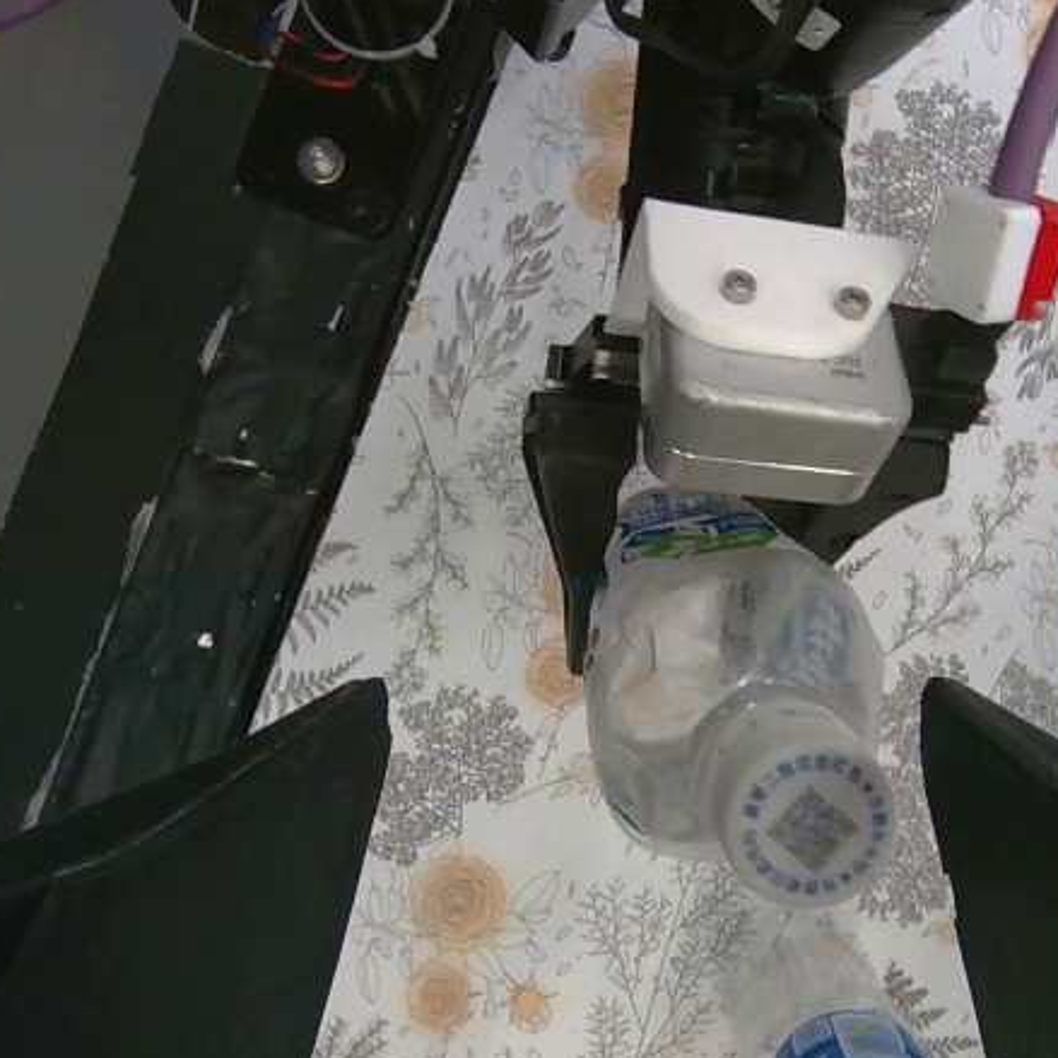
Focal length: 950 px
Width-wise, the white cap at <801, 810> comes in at 2.9 centimetres.
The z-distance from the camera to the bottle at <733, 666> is 18.6 centimetres.
